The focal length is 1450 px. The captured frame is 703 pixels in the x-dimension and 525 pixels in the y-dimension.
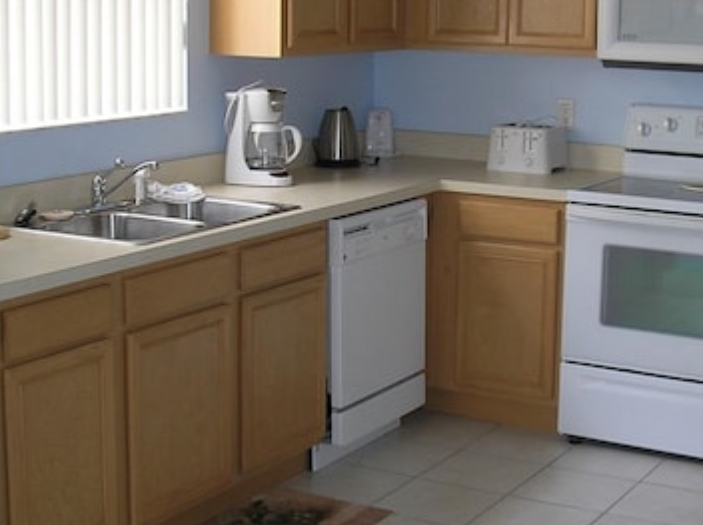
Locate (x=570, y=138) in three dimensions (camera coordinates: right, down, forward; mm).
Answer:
(853, -483, 5614)

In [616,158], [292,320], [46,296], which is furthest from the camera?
[616,158]

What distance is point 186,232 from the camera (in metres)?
4.17

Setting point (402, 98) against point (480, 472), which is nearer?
point (480, 472)

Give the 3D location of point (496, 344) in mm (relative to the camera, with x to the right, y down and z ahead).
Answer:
(529, 299, 5285)

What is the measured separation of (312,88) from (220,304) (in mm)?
1646

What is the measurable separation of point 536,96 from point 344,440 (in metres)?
1.67

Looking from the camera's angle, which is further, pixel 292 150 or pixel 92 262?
pixel 292 150

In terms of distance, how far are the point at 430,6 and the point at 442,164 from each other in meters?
0.62

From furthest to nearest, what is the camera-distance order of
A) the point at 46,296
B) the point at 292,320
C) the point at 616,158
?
the point at 616,158
the point at 292,320
the point at 46,296

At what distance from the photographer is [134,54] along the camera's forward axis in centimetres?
471

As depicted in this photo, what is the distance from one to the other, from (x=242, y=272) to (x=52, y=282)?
2.81ft

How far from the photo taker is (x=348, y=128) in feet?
18.1

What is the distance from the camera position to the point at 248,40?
490cm

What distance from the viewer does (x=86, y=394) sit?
373 centimetres

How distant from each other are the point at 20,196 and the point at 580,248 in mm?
1921

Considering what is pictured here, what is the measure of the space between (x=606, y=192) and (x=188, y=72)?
1.49 metres

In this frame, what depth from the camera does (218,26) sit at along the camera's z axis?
4957 millimetres

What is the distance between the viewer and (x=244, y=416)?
4.39 meters

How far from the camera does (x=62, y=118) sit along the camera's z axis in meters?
4.43

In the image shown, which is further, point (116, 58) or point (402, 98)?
point (402, 98)

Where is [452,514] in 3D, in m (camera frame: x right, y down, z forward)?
(0.31, 0.78, 4.48)

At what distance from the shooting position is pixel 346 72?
586 cm
